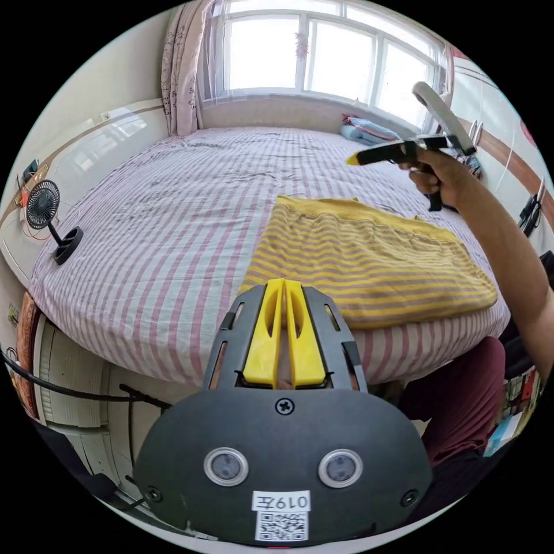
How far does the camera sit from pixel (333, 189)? 528 millimeters
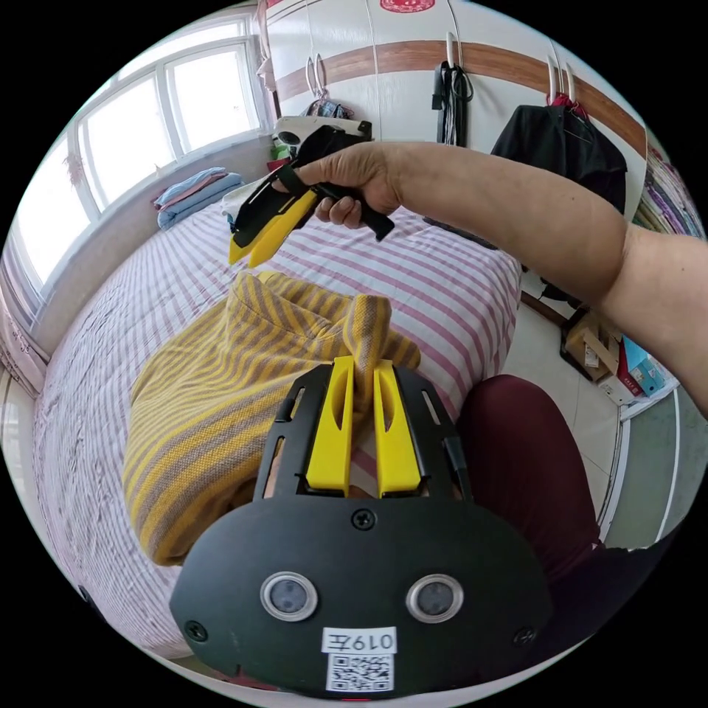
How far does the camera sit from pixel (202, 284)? 475 millimeters
